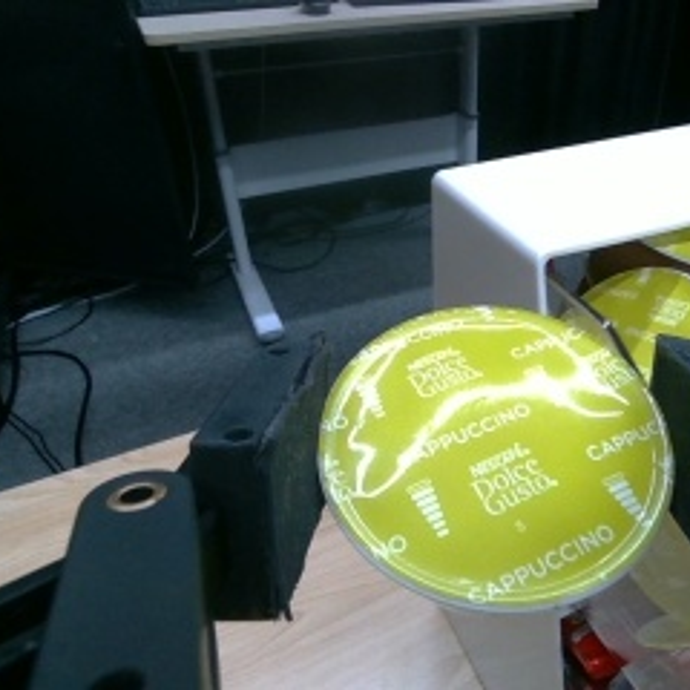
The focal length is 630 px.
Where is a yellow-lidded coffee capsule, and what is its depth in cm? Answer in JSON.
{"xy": [498, 458], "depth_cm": 8.7}
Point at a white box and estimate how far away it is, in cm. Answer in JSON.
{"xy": [536, 208], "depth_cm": 18.1}
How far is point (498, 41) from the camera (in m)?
2.009
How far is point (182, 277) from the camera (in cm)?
159.2
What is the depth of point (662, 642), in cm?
17.0
